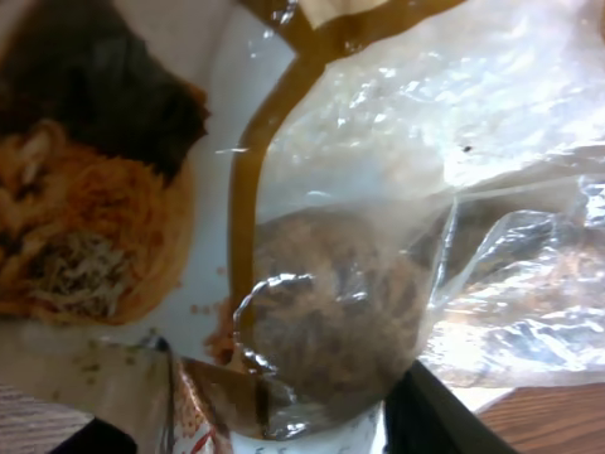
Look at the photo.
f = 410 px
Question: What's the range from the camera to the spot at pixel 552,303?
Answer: 13.1 cm

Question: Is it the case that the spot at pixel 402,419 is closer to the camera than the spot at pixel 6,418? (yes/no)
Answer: yes

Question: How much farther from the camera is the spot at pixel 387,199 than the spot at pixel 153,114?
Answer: 2.5 cm

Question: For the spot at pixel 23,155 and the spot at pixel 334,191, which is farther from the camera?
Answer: the spot at pixel 334,191

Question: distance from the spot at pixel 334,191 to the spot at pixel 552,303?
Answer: 8.7 cm

